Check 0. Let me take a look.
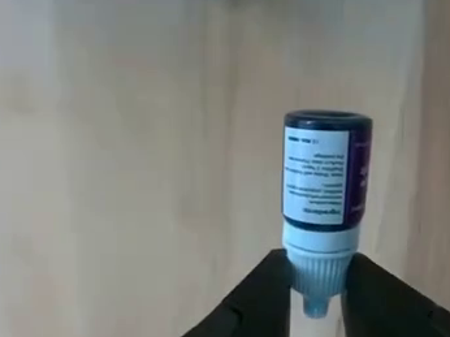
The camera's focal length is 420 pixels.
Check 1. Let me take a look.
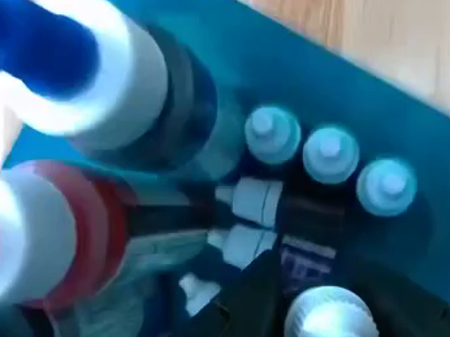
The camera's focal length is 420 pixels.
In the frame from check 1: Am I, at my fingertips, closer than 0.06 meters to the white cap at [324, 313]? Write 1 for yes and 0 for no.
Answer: 1
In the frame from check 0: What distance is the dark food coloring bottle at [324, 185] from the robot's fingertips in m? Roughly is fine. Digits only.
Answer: 0.03
